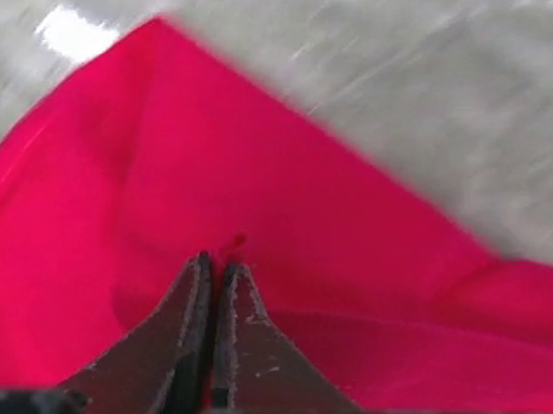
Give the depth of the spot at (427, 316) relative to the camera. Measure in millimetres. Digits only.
212
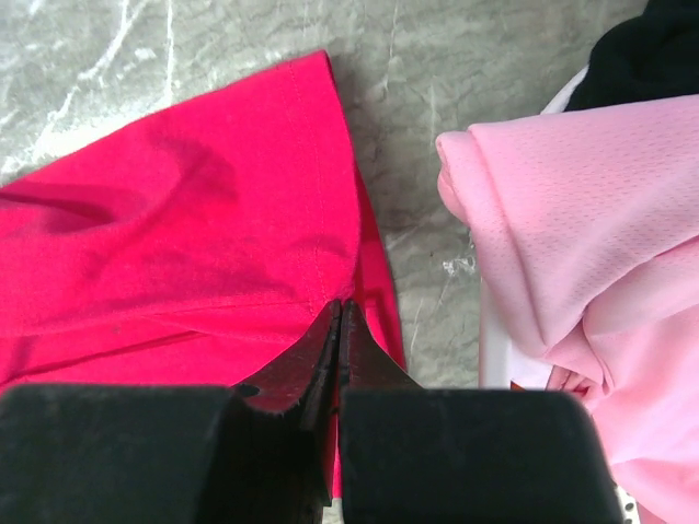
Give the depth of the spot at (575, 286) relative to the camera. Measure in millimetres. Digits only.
97
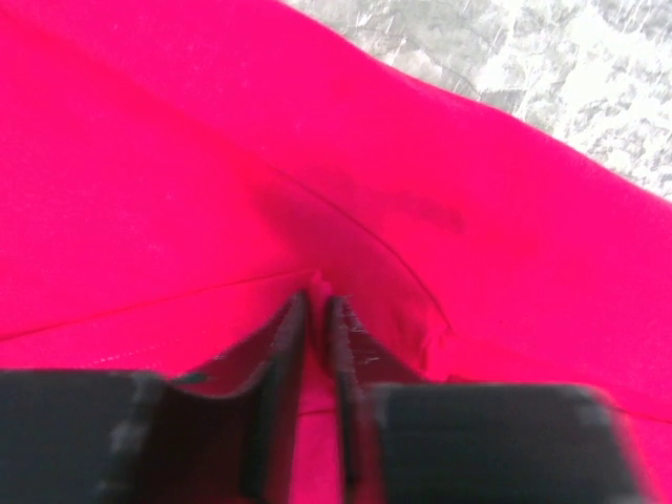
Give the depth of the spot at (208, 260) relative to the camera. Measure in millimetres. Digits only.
151
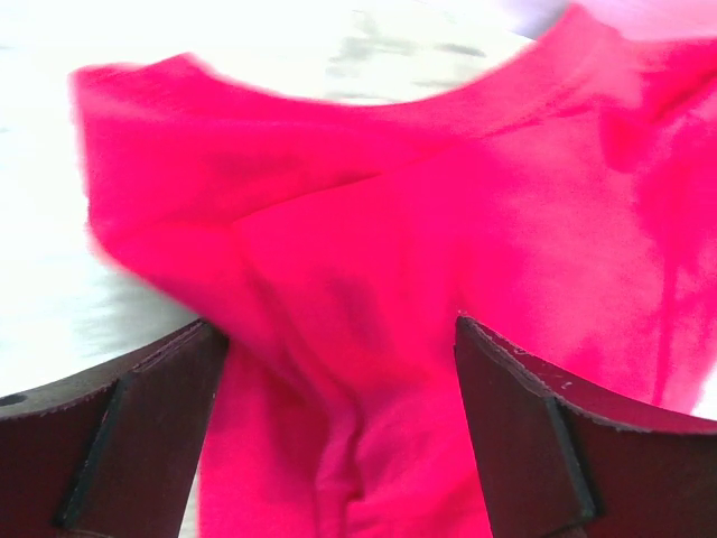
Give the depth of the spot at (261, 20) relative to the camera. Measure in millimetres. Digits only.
145
